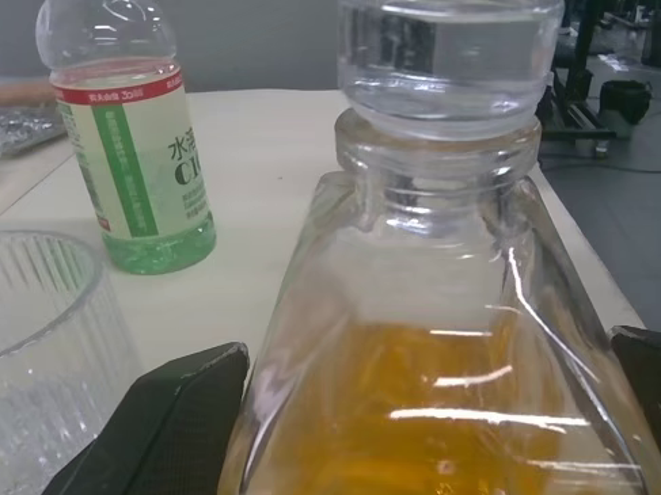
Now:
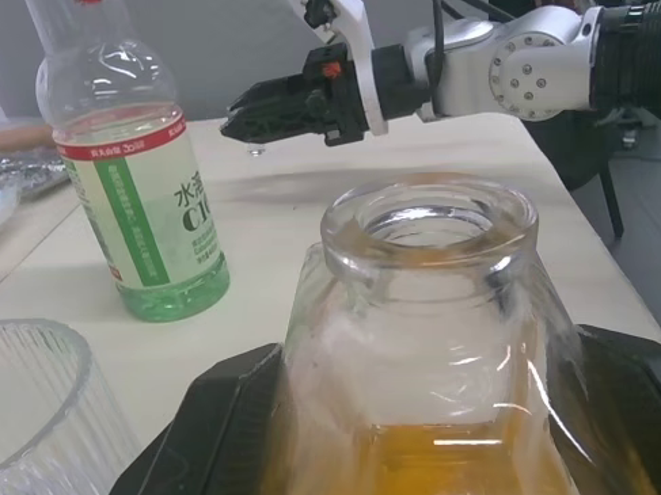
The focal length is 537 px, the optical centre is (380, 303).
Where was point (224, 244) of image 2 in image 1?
[212, 206]
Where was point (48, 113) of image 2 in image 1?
[47, 55]
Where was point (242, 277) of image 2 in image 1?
[228, 238]
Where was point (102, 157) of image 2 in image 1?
[100, 103]
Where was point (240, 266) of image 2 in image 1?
[227, 230]
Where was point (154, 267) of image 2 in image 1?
[143, 218]
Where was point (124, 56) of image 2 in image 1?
[127, 3]
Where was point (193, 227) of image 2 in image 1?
[184, 181]
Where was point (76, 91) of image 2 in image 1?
[76, 38]
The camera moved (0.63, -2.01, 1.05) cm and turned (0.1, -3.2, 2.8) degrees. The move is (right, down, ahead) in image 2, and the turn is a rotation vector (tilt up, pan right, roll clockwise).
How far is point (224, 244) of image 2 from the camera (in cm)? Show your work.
Same point in image 1: (212, 206)
Lens distortion: small
Without the rotation = (212, 206) rotated by (-0.1, 3.2, -2.8) degrees = (240, 216)
Shift in y = 216 - 244 = -28 px
Pixels from centre = 216 - 303 = -87 px
Depth = (focal length · move down - pixels from centre · move ahead) / shift = (537 · (-2.01) - (-87) · 1.05) / (-28) = (-1079.37 - (-91.35)) / (-28) = -988.02 / (-28) = 35.3 cm
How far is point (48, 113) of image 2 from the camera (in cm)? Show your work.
Same point in image 1: (47, 55)
Lens distortion: small
Without the rotation = (47, 55) rotated by (-0.1, 3.2, -2.8) degrees = (76, 79)
Shift in y = 79 - 113 = -34 px
Pixels from centre = 79 - 303 = -224 px
Depth = (focal length · move down - pixels from centre · move ahead) / shift = (537 · (-2.01) - (-224) · 1.05) / (-34) = (-1079.37 - (-235.2)) / (-34) = -844.17 / (-34) = 24.8 cm
